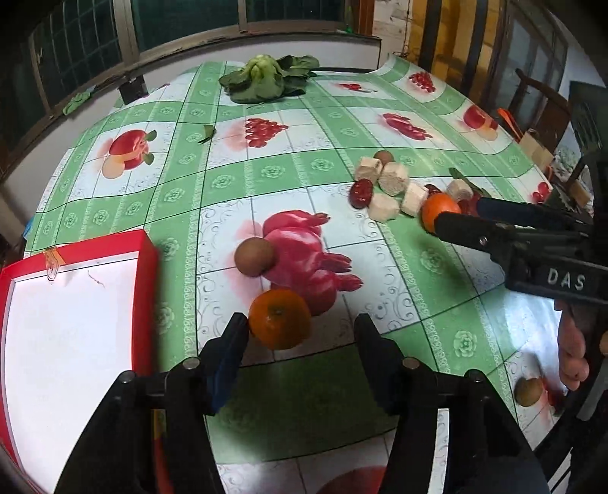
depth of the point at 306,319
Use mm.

111mm

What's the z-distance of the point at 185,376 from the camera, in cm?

6.7cm

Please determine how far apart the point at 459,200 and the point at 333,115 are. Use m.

0.206m

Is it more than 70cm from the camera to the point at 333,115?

no

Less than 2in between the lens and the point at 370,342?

no

